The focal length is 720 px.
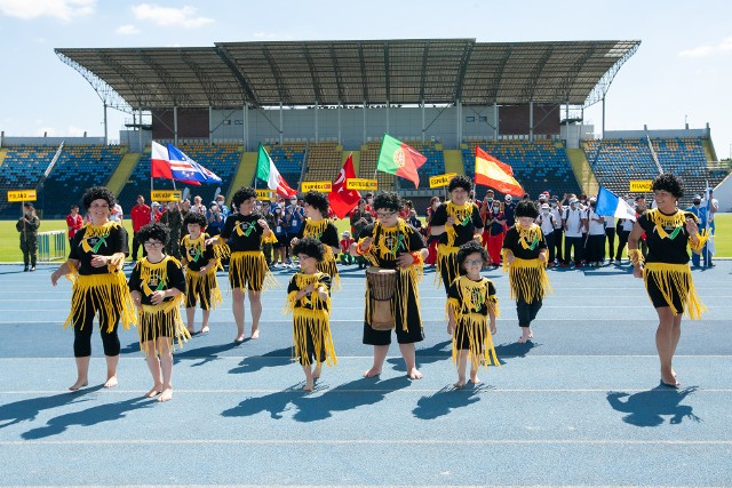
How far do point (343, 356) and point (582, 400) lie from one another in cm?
274

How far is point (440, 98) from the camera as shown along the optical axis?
50969 mm

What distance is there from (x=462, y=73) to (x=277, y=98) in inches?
526

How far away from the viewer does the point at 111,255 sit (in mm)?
6453

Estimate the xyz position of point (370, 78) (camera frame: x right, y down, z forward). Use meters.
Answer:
(0.26, -10.89, 47.56)

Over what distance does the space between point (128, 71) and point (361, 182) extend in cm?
3465

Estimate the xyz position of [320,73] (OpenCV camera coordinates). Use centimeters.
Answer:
(-293, -1106, 4700)

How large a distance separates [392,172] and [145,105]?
43.7 metres

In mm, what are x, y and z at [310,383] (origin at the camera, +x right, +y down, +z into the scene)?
(-490, 1233, 6398)

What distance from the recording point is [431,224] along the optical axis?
7902 mm

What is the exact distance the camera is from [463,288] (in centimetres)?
639

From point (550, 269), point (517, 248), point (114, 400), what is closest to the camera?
point (114, 400)

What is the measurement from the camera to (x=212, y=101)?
5175 cm

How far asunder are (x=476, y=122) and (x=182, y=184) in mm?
21788

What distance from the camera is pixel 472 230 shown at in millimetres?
8188

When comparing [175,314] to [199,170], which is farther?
[199,170]

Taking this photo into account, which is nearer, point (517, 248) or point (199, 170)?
point (517, 248)

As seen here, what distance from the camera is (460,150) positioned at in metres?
51.8

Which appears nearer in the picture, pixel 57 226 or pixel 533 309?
pixel 533 309

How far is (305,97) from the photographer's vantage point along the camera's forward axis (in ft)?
169

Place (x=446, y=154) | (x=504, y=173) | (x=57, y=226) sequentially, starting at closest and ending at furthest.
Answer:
1. (x=504, y=173)
2. (x=57, y=226)
3. (x=446, y=154)

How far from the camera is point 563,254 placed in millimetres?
19719

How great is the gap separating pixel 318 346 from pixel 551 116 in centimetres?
5022
